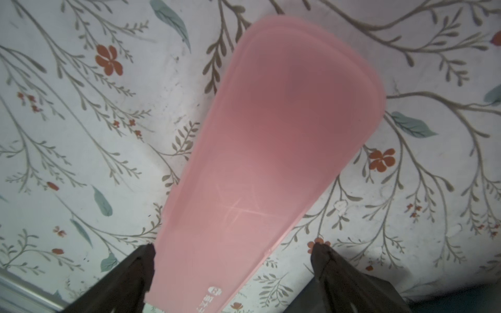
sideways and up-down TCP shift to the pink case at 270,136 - right: 1.8 cm; up: 5.2 cm
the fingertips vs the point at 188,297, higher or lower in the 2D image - higher
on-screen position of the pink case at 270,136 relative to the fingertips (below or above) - above
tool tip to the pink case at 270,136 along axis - 3.1 cm
